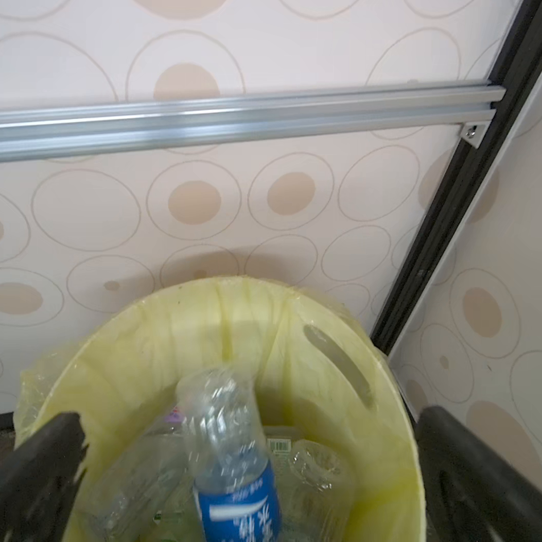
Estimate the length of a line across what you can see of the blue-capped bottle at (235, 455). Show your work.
Physical size ≈ 6.5 cm
Edges: (189, 464), (268, 450)
Apparent size = √((268 − 189)² + (464 − 450)²) = 80 px
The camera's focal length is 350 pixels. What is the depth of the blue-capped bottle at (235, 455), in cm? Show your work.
Depth = focal length × physical size ÷ apparent size = 350 × 6.5 ÷ 80 = 28.4 cm
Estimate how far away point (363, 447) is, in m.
0.302
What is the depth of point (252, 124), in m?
0.312
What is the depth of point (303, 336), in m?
0.343
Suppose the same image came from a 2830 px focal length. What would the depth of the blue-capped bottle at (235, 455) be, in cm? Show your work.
Depth = focal length × physical size ÷ apparent size = 2830 × 6.5 ÷ 80 = 229.9 cm
